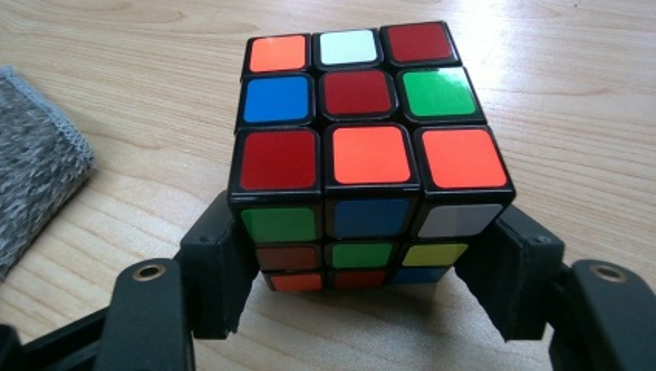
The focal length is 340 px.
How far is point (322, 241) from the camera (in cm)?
7.3
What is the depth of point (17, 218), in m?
0.121
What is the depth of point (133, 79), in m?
0.174
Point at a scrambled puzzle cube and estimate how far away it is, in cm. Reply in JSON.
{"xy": [364, 147], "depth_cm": 6.4}
